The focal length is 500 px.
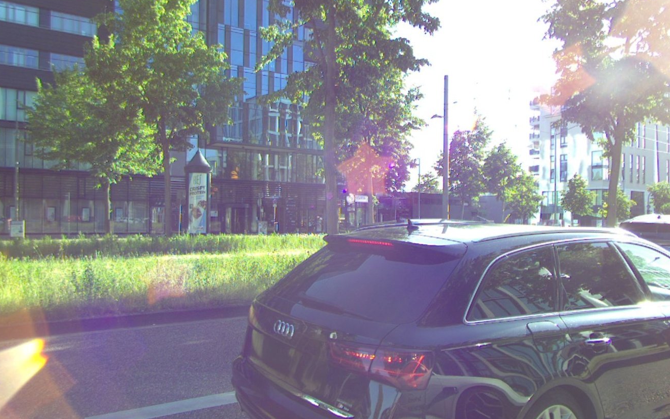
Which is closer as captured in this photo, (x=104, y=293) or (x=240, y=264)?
(x=104, y=293)

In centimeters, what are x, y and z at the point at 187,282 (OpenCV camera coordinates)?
(-236, 111, 787)

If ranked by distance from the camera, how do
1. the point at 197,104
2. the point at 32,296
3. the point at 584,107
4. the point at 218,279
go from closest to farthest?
the point at 32,296 < the point at 218,279 < the point at 584,107 < the point at 197,104

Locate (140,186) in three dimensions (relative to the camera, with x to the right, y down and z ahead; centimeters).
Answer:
(-1678, -188, 4210)

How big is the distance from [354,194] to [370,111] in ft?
102

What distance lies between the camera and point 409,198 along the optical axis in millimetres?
45304

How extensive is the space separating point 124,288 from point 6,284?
1686mm

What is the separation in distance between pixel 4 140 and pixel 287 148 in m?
24.9

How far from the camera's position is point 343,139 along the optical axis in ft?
87.2

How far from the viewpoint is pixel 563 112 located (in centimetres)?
1575

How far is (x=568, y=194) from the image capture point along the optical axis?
55432 mm

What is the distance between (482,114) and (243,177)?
2248 cm

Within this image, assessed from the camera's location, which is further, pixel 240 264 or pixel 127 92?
pixel 127 92

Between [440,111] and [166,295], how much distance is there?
75.8ft

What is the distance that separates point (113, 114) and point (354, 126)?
32.5 feet

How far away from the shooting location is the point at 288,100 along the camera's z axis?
944 centimetres

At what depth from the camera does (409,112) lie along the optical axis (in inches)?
940

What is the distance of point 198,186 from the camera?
29065mm

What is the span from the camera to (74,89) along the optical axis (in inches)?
1066

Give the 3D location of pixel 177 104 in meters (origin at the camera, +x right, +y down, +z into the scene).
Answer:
(-6.19, -3.97, 19.28)

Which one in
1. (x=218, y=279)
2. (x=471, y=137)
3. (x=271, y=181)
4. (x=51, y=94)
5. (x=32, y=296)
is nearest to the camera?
(x=32, y=296)

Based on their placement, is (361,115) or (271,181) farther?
(271,181)

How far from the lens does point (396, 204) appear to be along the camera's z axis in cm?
4294
